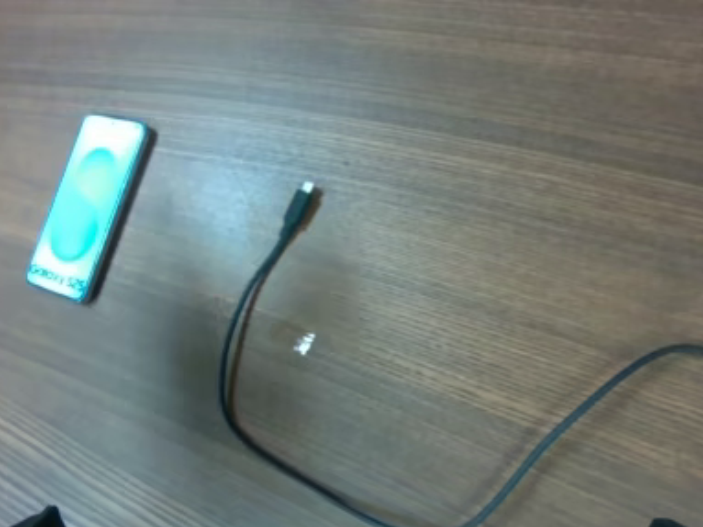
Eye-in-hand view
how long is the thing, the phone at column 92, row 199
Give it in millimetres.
142 mm
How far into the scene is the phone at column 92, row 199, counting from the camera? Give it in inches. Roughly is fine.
18 in
